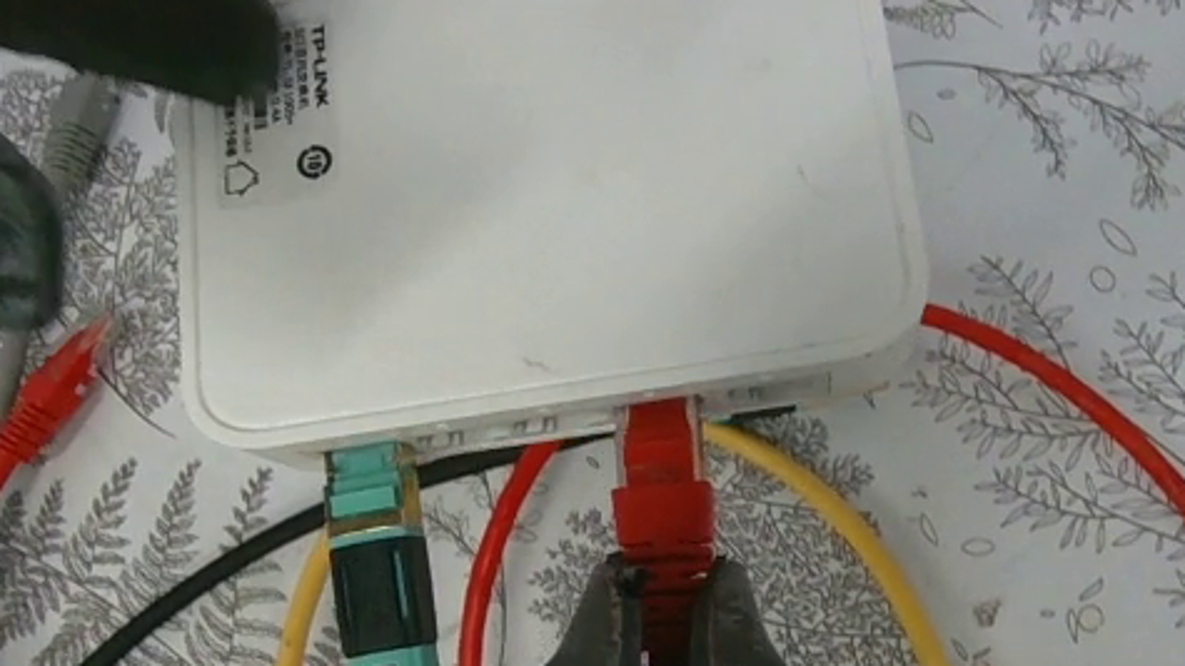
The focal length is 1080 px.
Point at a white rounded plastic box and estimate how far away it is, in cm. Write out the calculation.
Location: (542, 158)
Edges: (177, 254), (904, 126)
Span in the image = √((904 − 177)² + (254 − 126)²) = 738 px
Real span ≈ 10.0 cm
Distance from the camera = focal length × real span ÷ span in the image = 1080 × 10.0 ÷ 738 = 14.6 cm
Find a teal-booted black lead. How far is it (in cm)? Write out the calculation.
Location: (380, 582)
Edges: (335, 614), (431, 602)
Span in the image = √((431 − 335)² + (614 − 602)²) = 97 px
Real span ≈ 1.3 cm
Distance from the camera = focal length × real span ÷ span in the image = 1080 × 1.3 ÷ 97 = 14.5 cm
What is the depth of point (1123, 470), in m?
0.257
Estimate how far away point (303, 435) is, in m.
0.143
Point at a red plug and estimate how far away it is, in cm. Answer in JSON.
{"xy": [662, 482], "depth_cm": 14.2}
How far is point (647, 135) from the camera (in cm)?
14.1
